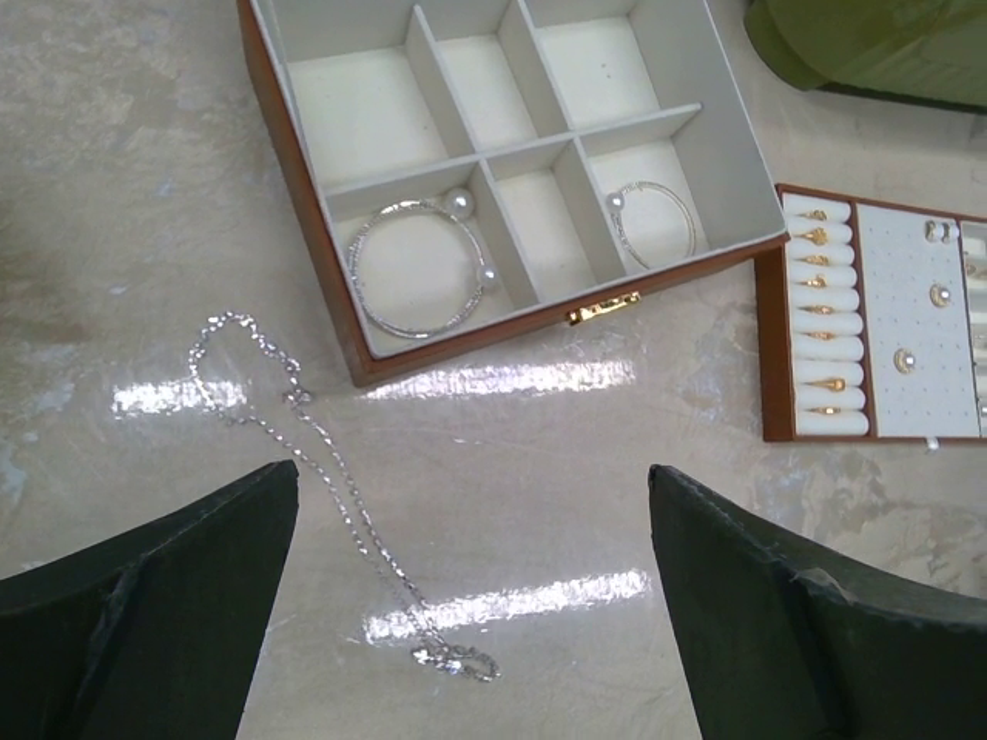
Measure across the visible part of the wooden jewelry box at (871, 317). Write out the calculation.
Real size ≈ 15.3 cm
Edge pixels: (871, 201), (871, 440)
Size in the image = 440 - 201 = 239 px
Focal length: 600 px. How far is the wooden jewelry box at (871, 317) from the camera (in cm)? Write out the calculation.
Distance = focal length * real size / size in the image = 600 * 15.3 / 239 = 38.4 cm
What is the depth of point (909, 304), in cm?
38.0
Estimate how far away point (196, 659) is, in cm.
9.8
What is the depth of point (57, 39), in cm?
27.2
